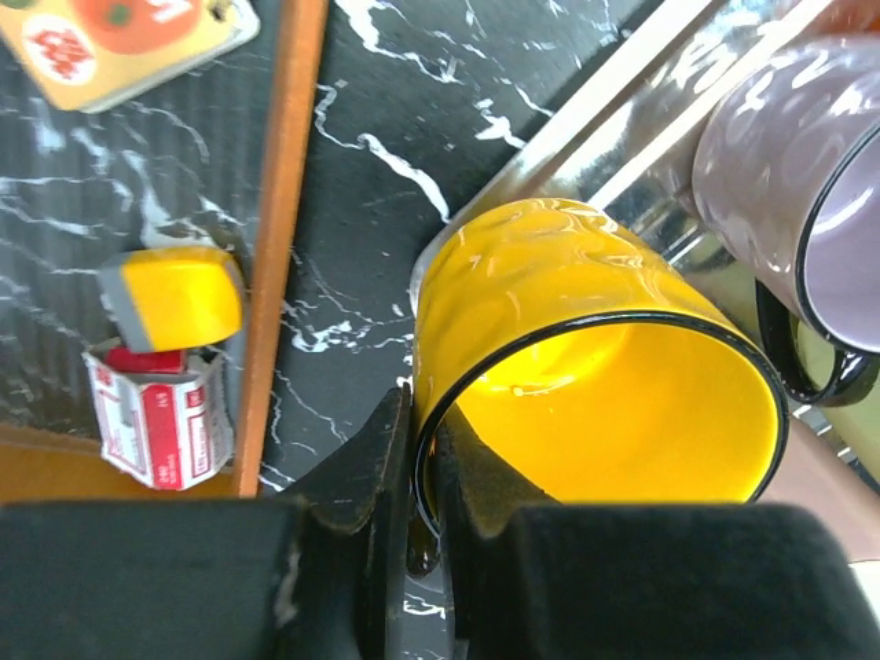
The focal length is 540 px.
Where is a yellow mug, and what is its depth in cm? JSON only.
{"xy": [609, 384], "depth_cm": 18.4}
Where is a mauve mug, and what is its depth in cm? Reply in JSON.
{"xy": [787, 165], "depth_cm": 15.7}
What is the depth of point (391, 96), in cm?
21.1
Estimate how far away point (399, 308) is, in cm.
26.1
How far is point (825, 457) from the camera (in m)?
0.222
